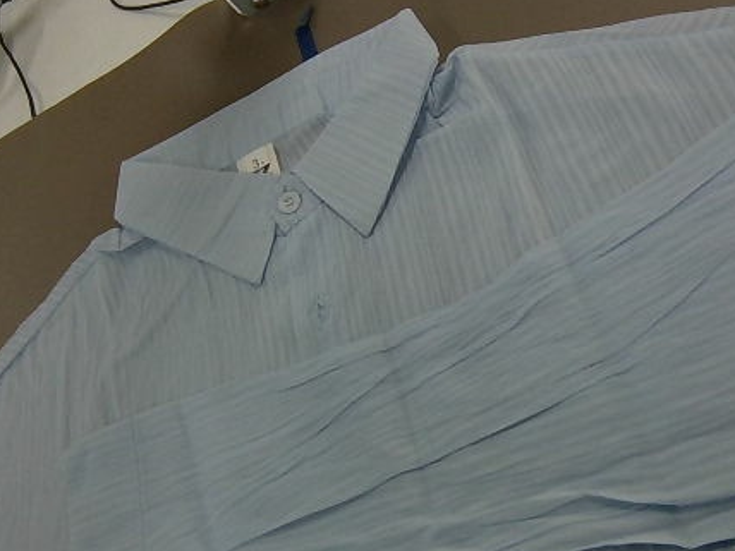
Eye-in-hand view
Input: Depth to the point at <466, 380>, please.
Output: The camera is 13.7 inches from the point at <466, 380>.
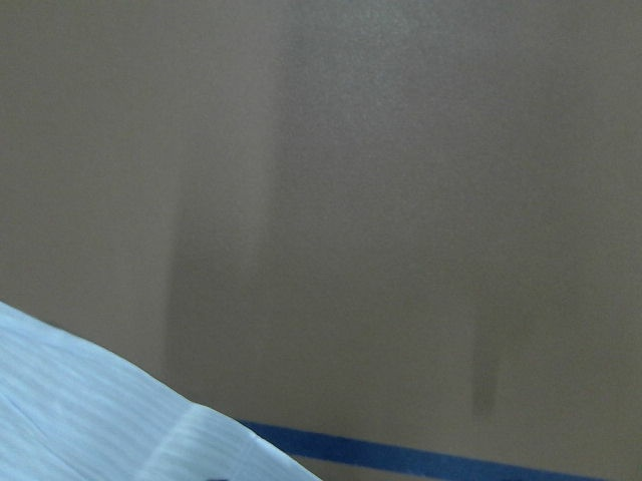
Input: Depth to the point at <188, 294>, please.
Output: The camera is 7.1 inches from the point at <188, 294>.
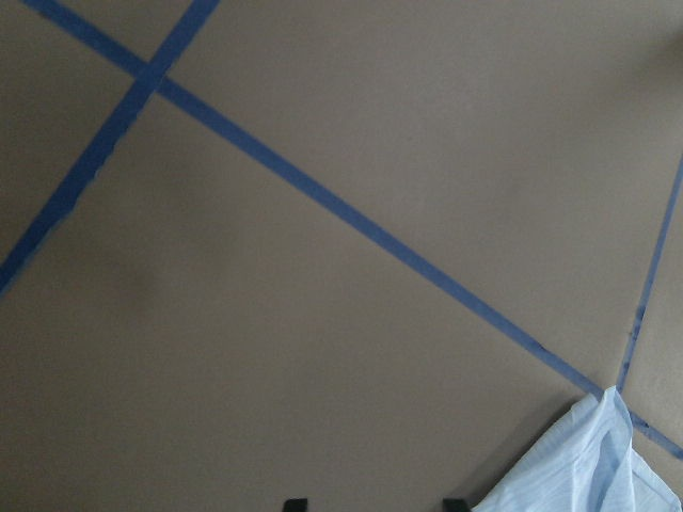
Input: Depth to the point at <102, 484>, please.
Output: The camera is 8.4 inches from the point at <102, 484>.
